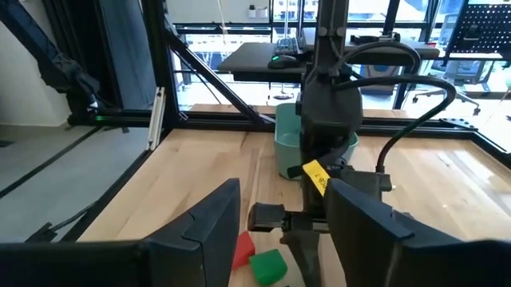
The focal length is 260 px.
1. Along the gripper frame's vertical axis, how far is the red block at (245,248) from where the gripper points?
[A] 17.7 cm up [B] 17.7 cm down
B
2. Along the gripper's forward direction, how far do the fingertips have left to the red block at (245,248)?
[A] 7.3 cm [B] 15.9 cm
B
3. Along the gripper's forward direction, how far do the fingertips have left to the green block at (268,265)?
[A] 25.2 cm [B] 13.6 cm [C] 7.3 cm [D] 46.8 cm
B
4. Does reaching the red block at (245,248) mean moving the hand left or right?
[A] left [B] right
A
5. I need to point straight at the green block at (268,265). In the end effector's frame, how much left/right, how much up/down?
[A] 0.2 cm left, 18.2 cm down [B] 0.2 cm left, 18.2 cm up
A
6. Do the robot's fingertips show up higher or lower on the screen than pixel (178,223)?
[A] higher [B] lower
A
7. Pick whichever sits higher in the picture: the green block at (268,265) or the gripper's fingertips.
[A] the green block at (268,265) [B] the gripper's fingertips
B
